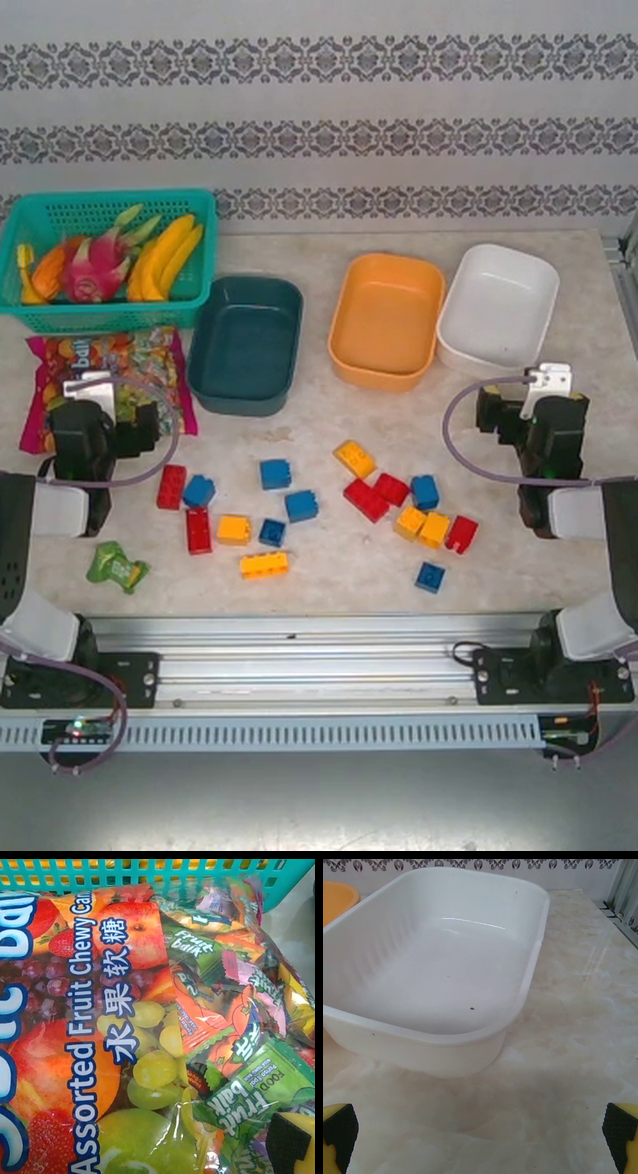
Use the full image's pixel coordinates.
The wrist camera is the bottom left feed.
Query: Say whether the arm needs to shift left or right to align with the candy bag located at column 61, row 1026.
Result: left
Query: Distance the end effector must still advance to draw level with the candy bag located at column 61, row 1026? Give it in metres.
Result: ~0.035 m
